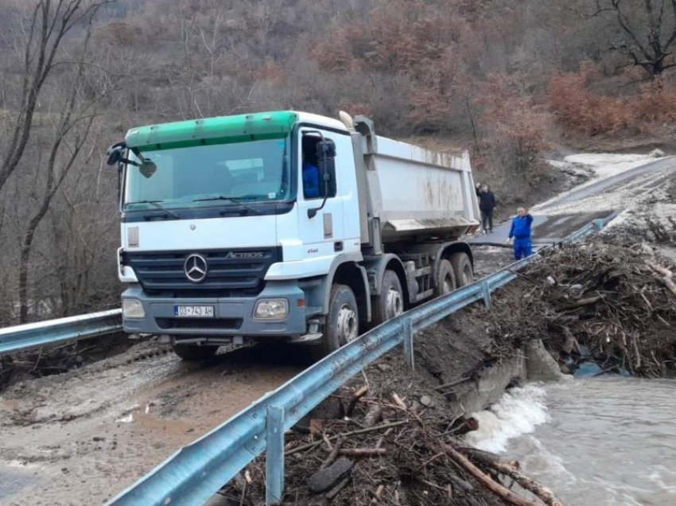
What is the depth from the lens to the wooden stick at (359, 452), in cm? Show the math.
Opposite edges: (338, 452), (386, 451)
True size across the view ≈ 32.2 cm
Size in the image = sqrt((386 - 338)^2 + (452 - 451)^2) = 48 px
Focal length ≈ 610 px
Depth = focal length * true size / size in the image = 610 * 32.2 / 48 = 409.2 cm
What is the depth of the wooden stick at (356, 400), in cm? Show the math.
Opposite edges: (367, 385), (346, 416)
True size across the view ≈ 29.7 cm
Size in the image = sqrt((367 - 346)^2 + (416 - 385)^2) = 37 px
Depth = focal length * true size / size in the image = 610 * 29.7 / 37 = 489.6 cm
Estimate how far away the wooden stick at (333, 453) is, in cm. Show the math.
Opposite edges: (342, 437), (322, 469)
True size across the view ≈ 25.4 cm
Size in the image = sqrt((342 - 322)^2 + (469 - 437)^2) = 38 px
Depth = focal length * true size / size in the image = 610 * 25.4 / 38 = 407.7 cm
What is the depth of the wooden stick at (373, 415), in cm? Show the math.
Opposite edges: (379, 405), (365, 426)
True size across the view ≈ 20.3 cm
Size in the image = sqrt((379 - 365)^2 + (426 - 405)^2) = 25 px
Depth = focal length * true size / size in the image = 610 * 20.3 / 25 = 495.3 cm
